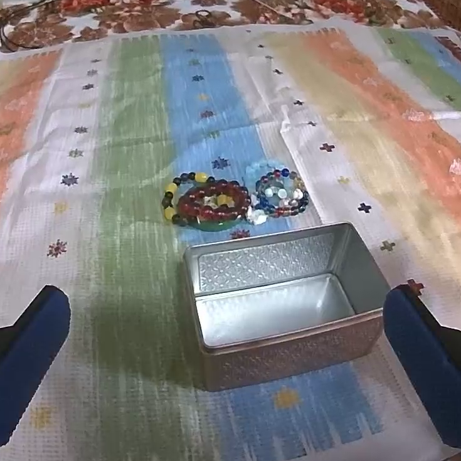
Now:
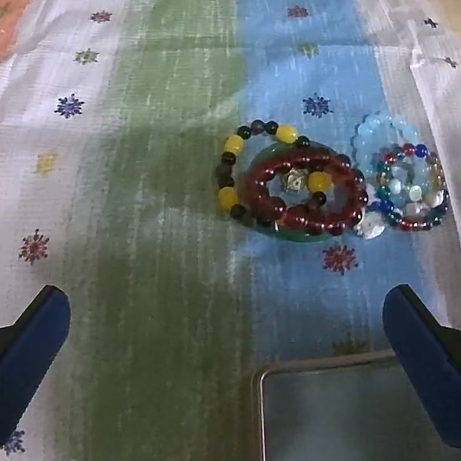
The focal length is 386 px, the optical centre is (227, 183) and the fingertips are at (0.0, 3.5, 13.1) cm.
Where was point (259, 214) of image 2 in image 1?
[188, 216]
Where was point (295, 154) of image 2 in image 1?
[206, 186]
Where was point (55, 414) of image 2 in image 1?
[74, 329]
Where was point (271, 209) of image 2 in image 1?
[194, 211]
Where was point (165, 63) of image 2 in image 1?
[126, 153]
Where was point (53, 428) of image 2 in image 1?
[73, 336]
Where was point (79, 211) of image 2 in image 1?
[84, 226]
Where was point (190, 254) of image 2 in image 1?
[151, 241]
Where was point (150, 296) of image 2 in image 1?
[129, 262]
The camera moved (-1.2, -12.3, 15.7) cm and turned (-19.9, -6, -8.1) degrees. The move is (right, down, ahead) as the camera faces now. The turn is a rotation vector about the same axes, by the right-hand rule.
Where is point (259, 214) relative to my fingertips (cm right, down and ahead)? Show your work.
Same point in image 1: (188, 216)
Lens distortion: small
Corrected for the turn = (188, 216) rotated by (19.9, 6, 8.1) degrees = (234, 77)
Disparity in y = 77 − 214 = -137 px
Pixels from centre = 77 − 183 = -106 px
Depth = (focal length × move down − pixels from centre × move ahead) ÷ disparity = (386 × (-12.3) − (-106) × 15.7) ÷ (-137) = (-4747.8 − (-1664.2)) ÷ (-137) = -3083.6 ÷ (-137) = 22.5 cm
Right of the camera = (x − centre x) × depth ÷ focal length = (259 − 227) × 22.5 ÷ 386 = 1.9 cm
Down from the camera = (y − centre y) × depth ÷ focal length = (214 − 183) × 22.5 ÷ 386 = 1.8 cm
From the fingertips = (right, down, depth) − fingertips = (1.9, 1.8, 22.5) − (0.0, 3.5, 13.1) = (1.9, -1.7, 9.4) cm
Would the fingertips close on that exact spot? no
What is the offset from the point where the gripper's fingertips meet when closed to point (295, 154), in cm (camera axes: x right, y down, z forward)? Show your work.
Same point in image 1: (206, 186)
Lens distortion: small
Corrected for the turn = (206, 186) rotated by (19.9, 6, 8.1) degrees = (256, 47)
Disparity in y = 47 − 154 = -107 px
Pixels from centre = 47 − 183 = -136 px
Depth = (focal length × move down − pixels from centre × move ahead) ÷ disparity = (386 × (-12.3) − (-136) × 15.7) ÷ (-107) = (-4747.8 − (-2135.2)) ÷ (-107) = -2612.6 ÷ (-107) = 24.4 cm
Right of the camera = (x − centre x) × depth ÷ focal length = (295 − 227) × 24.4 ÷ 386 = 4.3 cm
Down from the camera = (y − centre y) × depth ÷ focal length = (154 − 183) × 24.4 ÷ 386 = -1.8 cm
From the fingertips = (right, down, depth) − fingertips = (4.3, -1.8, 24.4) − (0.0, 3.5, 13.1) = (4.3, -5.3, 11.3) cm
Would the fingertips close on that exact spot? no
